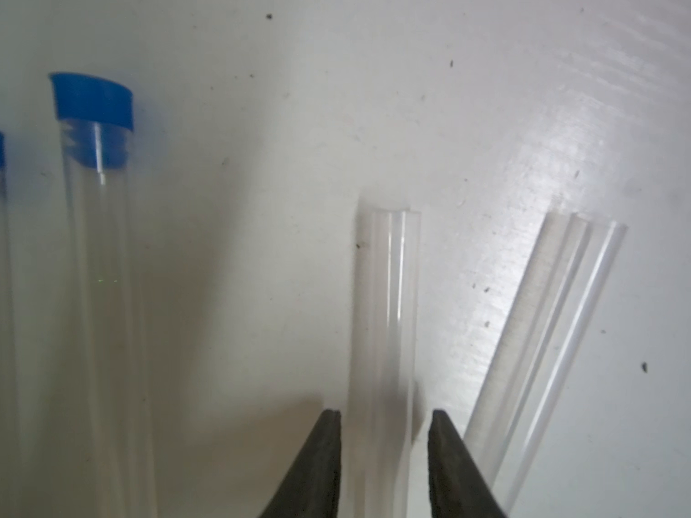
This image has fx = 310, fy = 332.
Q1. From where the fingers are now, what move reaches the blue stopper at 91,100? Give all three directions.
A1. Looks like 78 mm left, 85 mm up and 27 mm forward.

